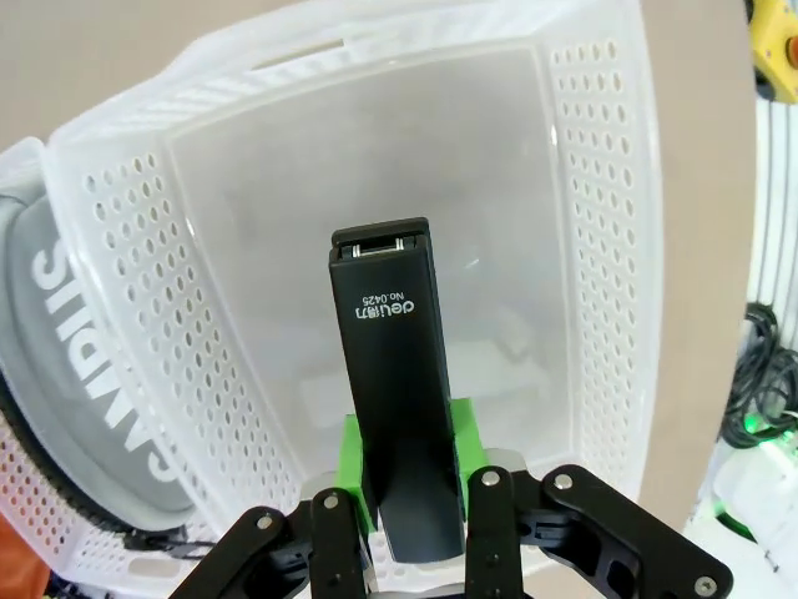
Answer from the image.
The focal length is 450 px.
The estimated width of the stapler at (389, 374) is 3 centimetres.
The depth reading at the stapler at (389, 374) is 13 centimetres.
